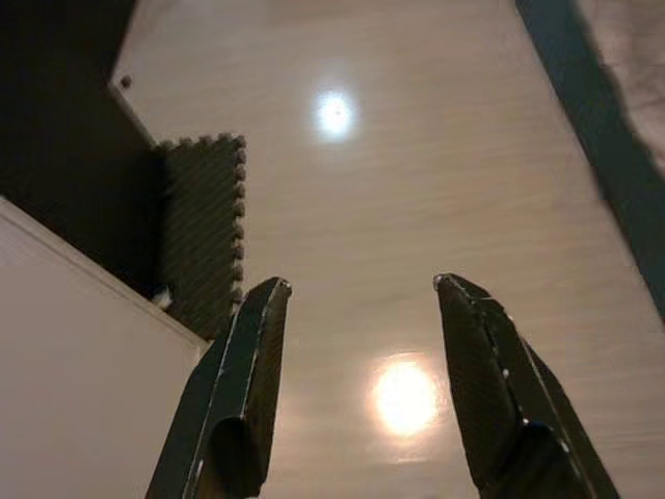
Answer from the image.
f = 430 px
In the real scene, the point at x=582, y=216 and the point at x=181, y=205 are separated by 91.4cm, point to point.
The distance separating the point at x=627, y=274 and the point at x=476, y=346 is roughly 95.7cm.
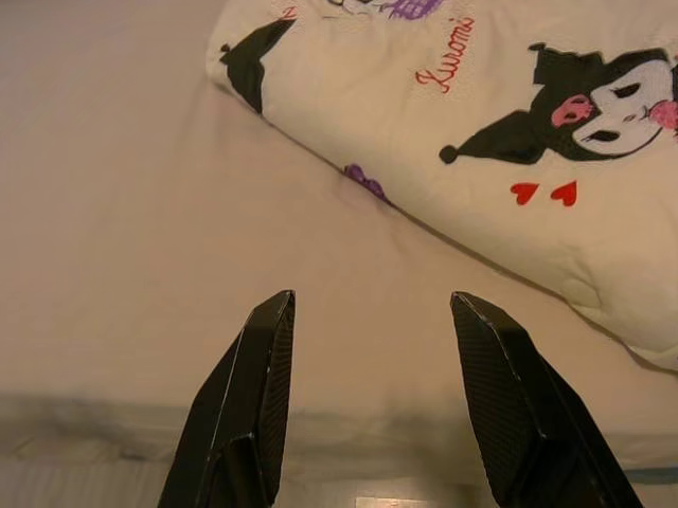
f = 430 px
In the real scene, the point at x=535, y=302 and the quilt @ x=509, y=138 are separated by 15.6cm, point to point.
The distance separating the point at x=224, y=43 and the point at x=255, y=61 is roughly 13.0cm.
